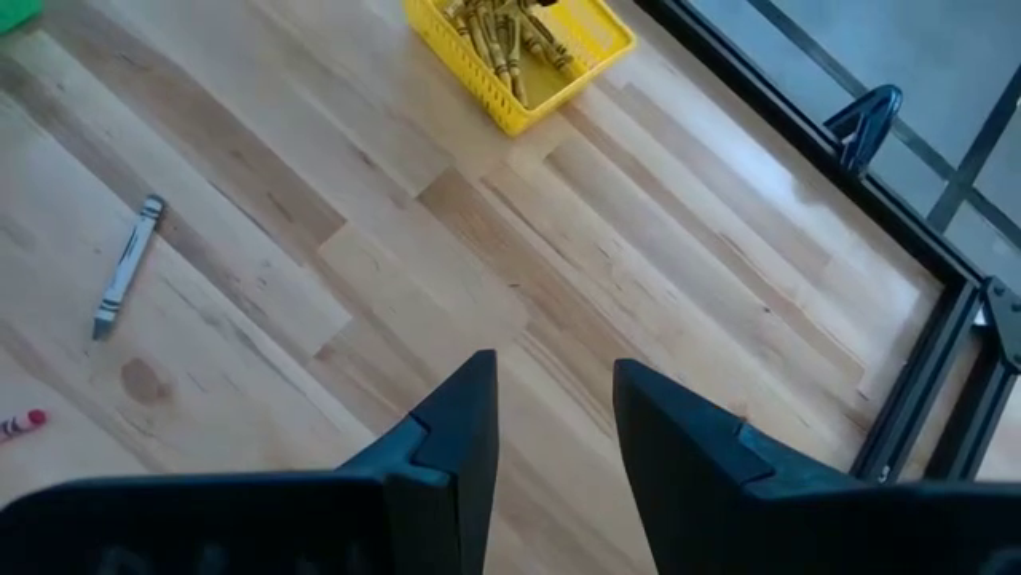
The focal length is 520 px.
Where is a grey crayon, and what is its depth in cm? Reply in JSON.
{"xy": [126, 262], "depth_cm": 31.4}
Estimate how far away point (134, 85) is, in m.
0.34
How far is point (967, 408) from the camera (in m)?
0.41
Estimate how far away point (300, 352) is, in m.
0.33
